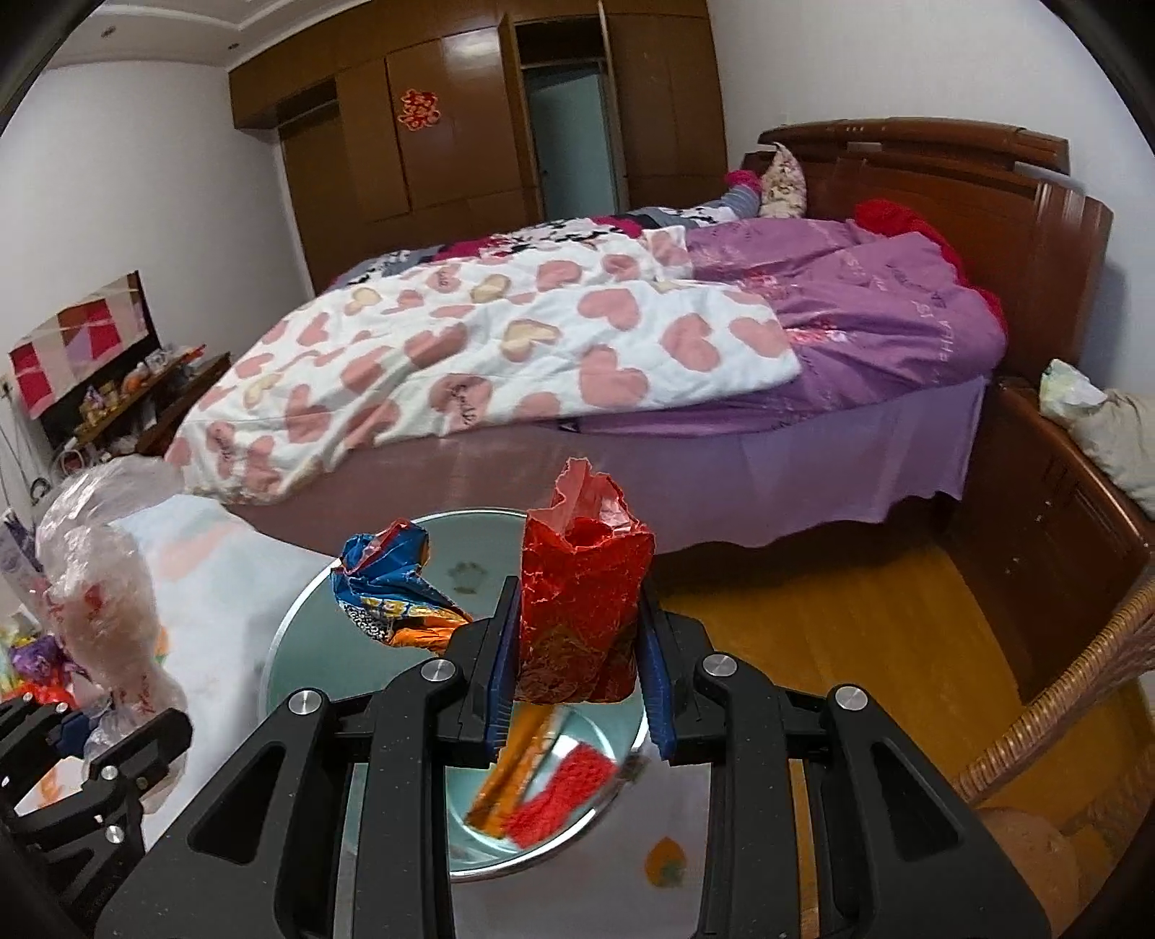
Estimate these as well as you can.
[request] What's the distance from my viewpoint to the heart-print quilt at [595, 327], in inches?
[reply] The estimated depth of the heart-print quilt at [595, 327] from the camera is 29 inches.
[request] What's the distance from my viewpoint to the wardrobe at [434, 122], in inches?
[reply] The estimated depth of the wardrobe at [434, 122] from the camera is 89 inches.
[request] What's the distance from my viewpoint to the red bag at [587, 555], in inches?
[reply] The estimated depth of the red bag at [587, 555] from the camera is 4 inches.
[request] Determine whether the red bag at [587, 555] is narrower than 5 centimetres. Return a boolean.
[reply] true
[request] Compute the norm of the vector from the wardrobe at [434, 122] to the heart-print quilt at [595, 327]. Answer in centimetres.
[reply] The heart-print quilt at [595, 327] lies at a distance from the wardrobe at [434, 122] of about 285 centimetres.
